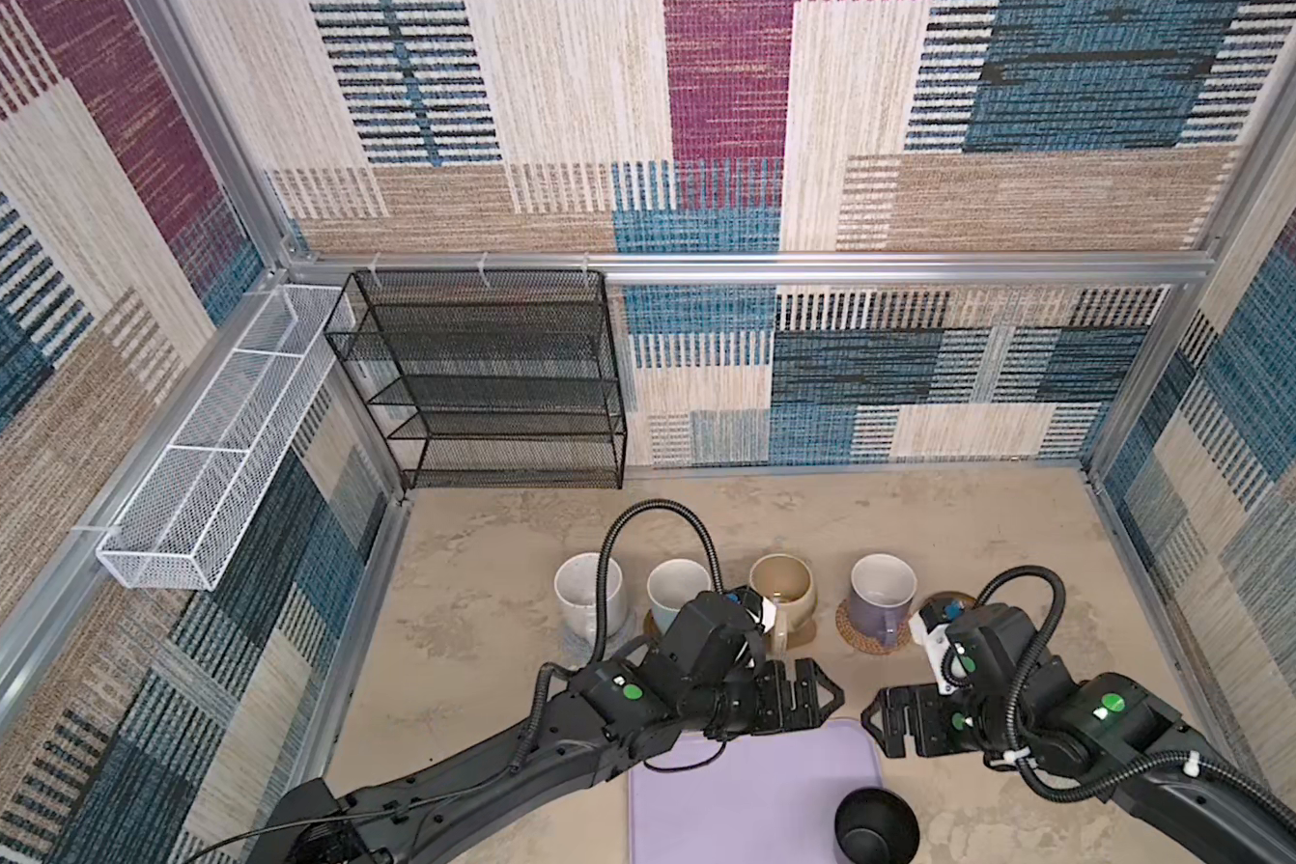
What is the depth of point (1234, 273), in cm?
93.3
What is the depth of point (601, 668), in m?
0.594
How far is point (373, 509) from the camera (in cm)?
120.8
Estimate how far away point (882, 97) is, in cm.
81.8
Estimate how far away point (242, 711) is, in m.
0.864
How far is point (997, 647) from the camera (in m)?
0.584
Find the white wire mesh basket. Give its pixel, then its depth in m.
(244, 414), 0.814 m
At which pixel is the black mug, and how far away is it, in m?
(877, 831), 0.838 m
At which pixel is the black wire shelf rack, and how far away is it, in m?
(468, 378), 1.115 m
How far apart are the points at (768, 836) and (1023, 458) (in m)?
0.796
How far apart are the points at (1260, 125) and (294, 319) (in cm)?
118.7
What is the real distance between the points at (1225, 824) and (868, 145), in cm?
76.8
